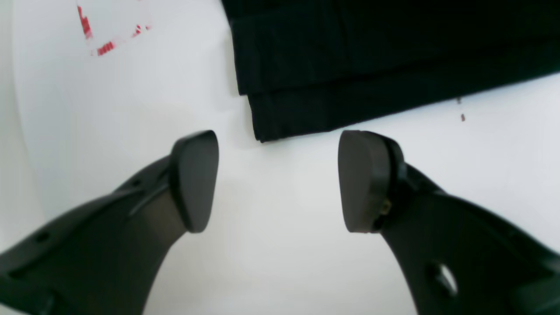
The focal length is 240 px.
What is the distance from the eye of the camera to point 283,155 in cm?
19.9

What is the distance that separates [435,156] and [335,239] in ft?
0.318

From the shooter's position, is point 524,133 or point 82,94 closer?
point 524,133

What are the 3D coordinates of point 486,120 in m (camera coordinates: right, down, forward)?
(0.138, -0.027, 0.161)

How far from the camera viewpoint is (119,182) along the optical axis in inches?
9.99

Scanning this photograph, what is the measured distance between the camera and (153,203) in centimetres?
7.2

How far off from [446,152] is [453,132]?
0.015 metres

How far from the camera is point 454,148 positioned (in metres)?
0.167

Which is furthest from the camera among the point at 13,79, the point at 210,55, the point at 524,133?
the point at 13,79

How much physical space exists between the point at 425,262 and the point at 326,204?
0.123m

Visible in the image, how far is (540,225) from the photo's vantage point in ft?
0.509

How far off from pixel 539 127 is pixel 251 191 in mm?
210

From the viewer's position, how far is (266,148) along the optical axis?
0.203 m

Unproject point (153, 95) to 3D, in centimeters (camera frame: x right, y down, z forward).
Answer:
(-13.0, -6.4, 23.5)

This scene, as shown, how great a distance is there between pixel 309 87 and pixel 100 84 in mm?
232

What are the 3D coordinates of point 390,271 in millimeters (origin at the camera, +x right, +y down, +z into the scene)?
(80, 84, 179)

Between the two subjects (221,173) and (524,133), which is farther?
(221,173)

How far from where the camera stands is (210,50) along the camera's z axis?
214mm

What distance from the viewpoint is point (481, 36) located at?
15.3cm

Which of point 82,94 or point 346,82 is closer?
point 346,82

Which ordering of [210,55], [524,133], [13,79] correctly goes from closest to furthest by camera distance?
[524,133], [210,55], [13,79]

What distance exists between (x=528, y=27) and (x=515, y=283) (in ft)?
0.601

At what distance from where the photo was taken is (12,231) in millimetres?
323
